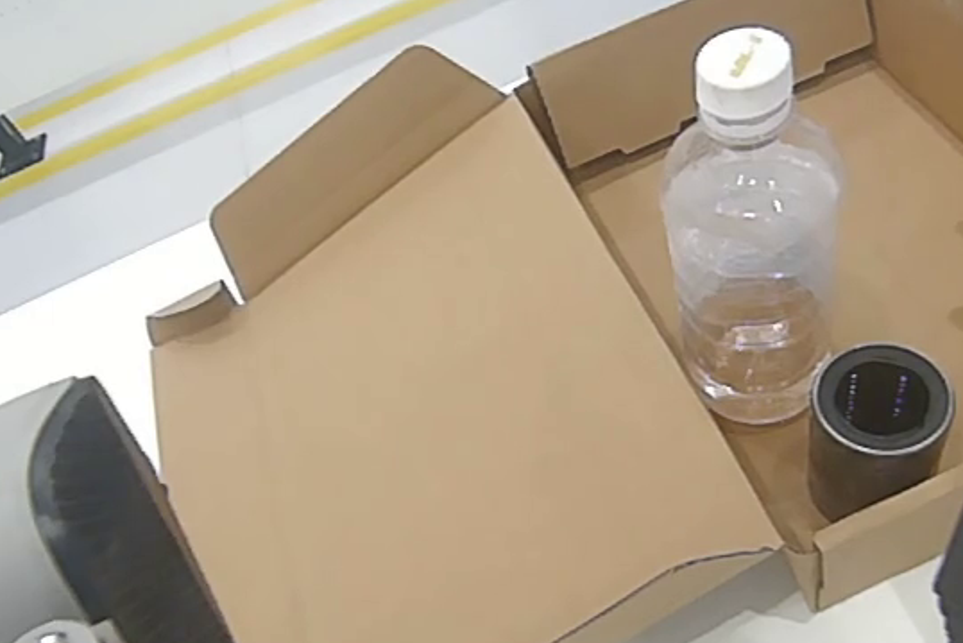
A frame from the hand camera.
Q1. Should the bottle be slid right or left to be centred horizontally, assuming the camera doesn't move?
A1. left

Q2. Is the bottle narrow enough for fingers limited to a 0.12 metres opening? Reply YES or NO.
A2. YES

Q3. In the camera's frame, what displacement brings the black cylinder at pixel (877, 403) to where the bottle at pixel (750, 199) is? Give left/right, up/down and forward/back. I need it in m.
A3. 0.060 to the left; 0.071 up; 0.042 back

